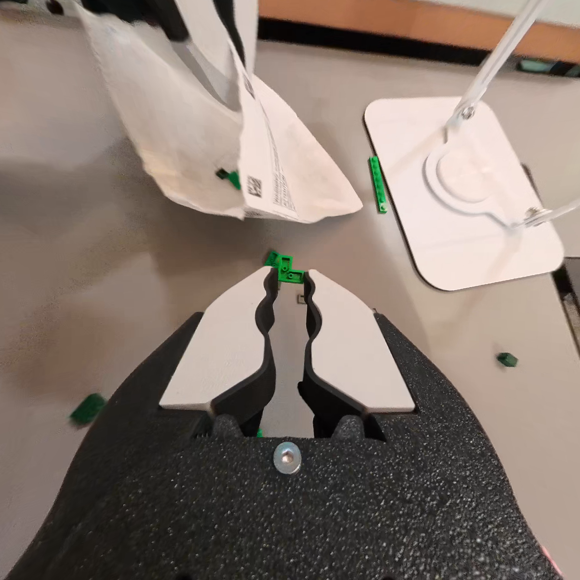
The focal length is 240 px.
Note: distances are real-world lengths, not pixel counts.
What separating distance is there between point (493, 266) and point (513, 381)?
0.106m

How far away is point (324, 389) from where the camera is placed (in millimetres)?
68

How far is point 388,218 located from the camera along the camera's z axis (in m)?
0.239

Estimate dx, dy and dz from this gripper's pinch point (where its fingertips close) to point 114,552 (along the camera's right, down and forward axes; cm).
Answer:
(-2.8, 5.1, -10.5)

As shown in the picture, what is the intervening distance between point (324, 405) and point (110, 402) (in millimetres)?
57

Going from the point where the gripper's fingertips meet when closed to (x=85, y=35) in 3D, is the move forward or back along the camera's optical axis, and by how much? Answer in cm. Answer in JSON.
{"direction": "forward", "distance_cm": 10.6}

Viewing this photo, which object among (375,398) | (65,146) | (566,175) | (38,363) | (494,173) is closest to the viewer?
(375,398)

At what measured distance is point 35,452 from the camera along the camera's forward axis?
0.510ft

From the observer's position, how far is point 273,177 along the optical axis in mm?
146

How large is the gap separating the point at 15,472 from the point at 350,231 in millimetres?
294

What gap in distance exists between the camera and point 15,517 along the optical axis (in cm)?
14.6

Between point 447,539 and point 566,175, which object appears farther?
point 566,175

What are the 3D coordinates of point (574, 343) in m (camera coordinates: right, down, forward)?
(0.266, 0.050, 0.228)

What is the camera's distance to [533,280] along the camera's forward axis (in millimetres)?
240

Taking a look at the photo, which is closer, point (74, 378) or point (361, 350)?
point (361, 350)

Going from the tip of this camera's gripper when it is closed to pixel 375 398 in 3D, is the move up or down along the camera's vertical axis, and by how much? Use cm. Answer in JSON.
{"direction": "down", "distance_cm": 3.9}

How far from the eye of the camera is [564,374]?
218 mm

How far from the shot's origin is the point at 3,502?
0.147 metres

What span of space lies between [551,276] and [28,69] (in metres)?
0.546

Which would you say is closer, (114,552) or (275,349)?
(114,552)

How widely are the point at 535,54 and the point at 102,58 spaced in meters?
0.491

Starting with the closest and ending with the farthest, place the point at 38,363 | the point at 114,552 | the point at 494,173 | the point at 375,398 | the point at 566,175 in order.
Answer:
the point at 114,552
the point at 375,398
the point at 38,363
the point at 494,173
the point at 566,175

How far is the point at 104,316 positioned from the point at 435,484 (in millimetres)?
216

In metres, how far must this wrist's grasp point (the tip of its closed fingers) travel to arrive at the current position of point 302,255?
0.077

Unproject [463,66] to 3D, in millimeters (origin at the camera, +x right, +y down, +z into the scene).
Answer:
(225, -290, 315)

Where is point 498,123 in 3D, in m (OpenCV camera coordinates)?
(0.253, -0.202, 0.295)

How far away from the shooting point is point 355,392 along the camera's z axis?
0.216ft
